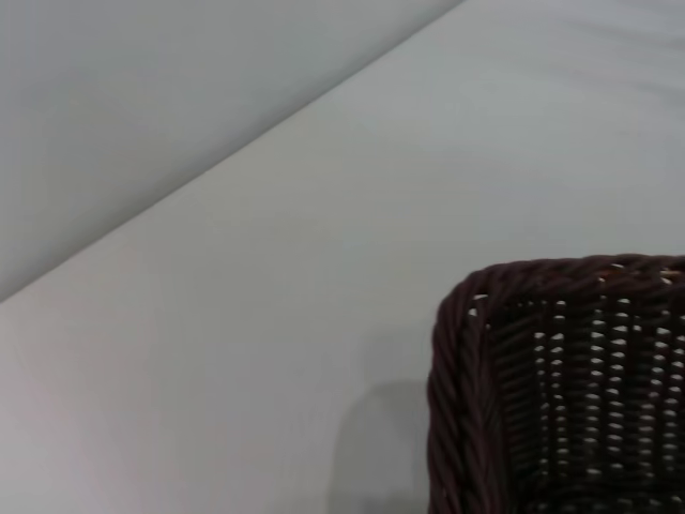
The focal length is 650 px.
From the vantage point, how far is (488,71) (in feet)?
1.77

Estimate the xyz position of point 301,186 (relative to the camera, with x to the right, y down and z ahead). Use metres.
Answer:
(-0.023, -0.049, 0.438)

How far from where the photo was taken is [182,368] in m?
0.33

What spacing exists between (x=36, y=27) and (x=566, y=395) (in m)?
0.31

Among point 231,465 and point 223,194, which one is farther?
point 223,194

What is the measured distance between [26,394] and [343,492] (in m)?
0.17

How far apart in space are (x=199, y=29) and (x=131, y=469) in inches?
10.47

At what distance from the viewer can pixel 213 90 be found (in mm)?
447

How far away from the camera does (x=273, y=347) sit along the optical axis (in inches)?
13.44

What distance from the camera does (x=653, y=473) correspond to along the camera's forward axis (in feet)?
0.89

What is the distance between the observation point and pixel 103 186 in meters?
0.41

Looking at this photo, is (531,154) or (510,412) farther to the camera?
(531,154)

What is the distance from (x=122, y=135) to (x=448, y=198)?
0.685 feet

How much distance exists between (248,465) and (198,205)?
0.632 ft

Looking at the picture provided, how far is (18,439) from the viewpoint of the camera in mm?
309

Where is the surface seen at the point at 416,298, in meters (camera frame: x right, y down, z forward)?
(0.045, 0.021, 0.361)

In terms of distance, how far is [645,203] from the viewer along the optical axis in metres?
0.41

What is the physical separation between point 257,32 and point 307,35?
5.5cm

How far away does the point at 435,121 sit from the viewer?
1.594 ft

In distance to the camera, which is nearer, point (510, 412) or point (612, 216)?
point (510, 412)

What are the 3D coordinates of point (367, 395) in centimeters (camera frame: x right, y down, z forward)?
(1.6, 6.6, 31.8)
